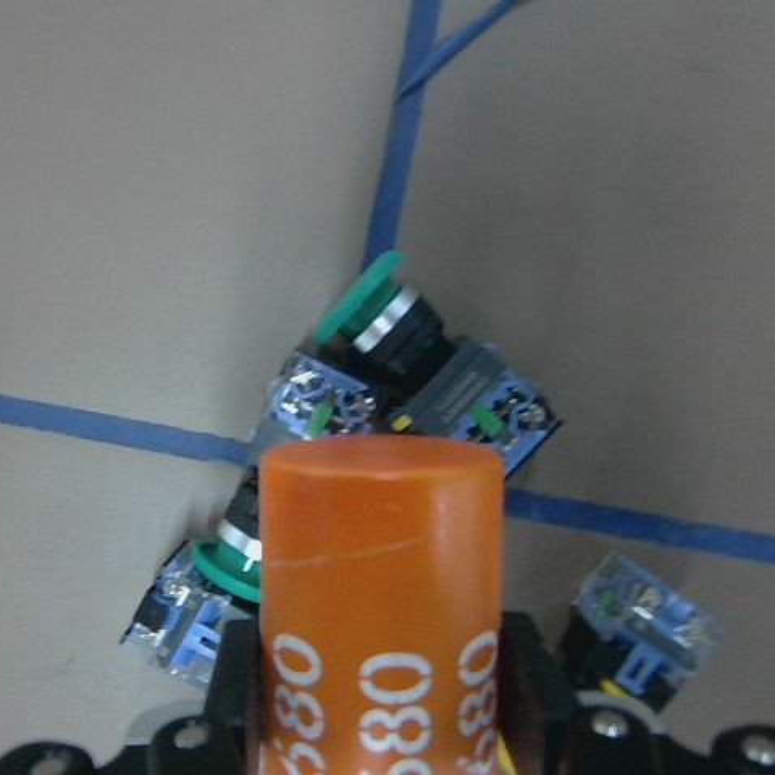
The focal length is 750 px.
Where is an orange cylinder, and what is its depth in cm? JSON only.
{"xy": [381, 525], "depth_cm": 12.6}
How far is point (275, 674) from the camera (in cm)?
13.8
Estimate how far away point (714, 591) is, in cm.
26.2
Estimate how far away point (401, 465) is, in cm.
13.0
